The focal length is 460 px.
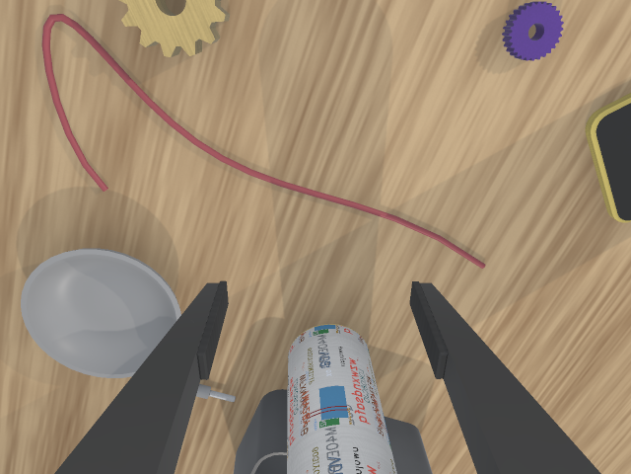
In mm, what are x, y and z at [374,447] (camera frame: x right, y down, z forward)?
(27, 97, 213)

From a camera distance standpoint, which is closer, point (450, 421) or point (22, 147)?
point (22, 147)

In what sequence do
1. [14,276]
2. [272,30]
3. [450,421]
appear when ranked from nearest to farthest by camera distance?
[272,30]
[14,276]
[450,421]

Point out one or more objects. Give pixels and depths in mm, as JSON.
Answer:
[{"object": "gear", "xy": [543, 33], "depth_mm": 220}, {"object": "bowl", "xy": [98, 311], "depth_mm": 279}, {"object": "plug", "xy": [209, 392], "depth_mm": 308}, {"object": "can", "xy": [334, 406], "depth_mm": 230}]

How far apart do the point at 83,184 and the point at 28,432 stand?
0.646 ft

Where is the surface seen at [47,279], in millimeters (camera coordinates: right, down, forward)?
(-151, 24, 260)

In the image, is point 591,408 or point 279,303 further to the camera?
point 591,408

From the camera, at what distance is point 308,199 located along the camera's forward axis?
0.850ft

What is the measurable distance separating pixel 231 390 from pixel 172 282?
0.299 ft

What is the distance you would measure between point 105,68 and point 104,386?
0.672 feet

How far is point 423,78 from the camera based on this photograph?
234 millimetres

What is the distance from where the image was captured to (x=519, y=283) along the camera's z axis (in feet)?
0.95

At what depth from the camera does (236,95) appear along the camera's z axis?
23.3 cm

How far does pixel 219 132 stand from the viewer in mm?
241

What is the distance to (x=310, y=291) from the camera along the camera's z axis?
285 millimetres

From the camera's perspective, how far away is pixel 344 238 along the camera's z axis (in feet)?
0.89

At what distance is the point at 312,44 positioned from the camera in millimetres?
225

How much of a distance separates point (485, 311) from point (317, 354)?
114mm
